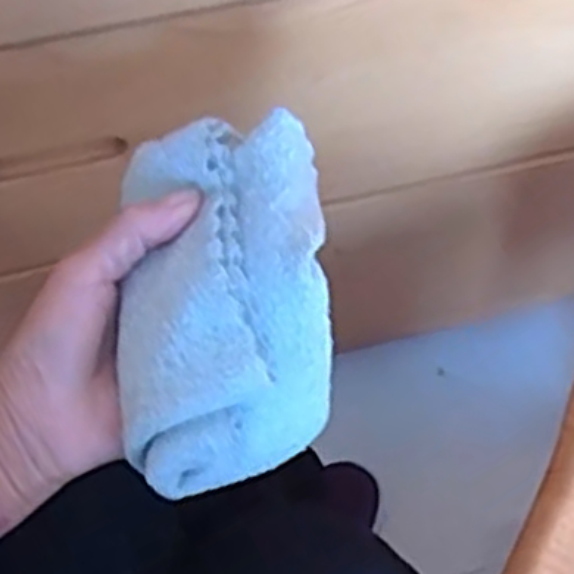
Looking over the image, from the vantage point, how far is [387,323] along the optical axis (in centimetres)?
86.9

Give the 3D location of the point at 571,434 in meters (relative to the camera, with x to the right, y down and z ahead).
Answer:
(0.138, 0.071, 0.481)

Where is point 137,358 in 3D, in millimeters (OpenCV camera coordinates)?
(-55, 27, 380)

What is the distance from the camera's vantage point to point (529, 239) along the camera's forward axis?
2.629ft

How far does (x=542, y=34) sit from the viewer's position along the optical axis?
2.036 feet

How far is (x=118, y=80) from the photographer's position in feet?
1.86

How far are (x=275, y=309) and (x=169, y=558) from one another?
0.474ft

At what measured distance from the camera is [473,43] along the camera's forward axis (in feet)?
2.00

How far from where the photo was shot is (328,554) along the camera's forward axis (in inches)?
16.44

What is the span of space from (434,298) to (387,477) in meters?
0.17

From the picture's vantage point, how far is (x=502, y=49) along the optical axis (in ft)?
2.04

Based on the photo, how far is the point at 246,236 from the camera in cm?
37.8

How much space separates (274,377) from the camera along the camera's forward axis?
360 millimetres

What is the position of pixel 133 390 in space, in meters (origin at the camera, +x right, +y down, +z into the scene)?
(-0.056, 0.038, 0.372)
